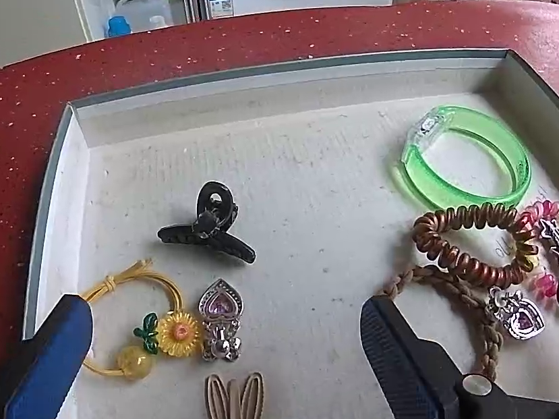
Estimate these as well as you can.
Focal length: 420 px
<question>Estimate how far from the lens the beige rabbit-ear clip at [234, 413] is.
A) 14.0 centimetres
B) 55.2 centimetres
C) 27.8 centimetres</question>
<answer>A)</answer>
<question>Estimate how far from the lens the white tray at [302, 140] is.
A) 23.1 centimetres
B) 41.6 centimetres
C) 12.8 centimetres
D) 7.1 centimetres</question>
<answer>A)</answer>
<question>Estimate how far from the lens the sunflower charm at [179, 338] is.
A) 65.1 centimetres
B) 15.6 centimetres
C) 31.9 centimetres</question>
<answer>B)</answer>
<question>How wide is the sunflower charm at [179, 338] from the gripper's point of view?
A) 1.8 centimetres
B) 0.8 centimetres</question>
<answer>A)</answer>
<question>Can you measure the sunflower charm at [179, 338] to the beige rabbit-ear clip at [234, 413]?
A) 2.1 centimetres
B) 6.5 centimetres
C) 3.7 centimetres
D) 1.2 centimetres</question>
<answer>C)</answer>
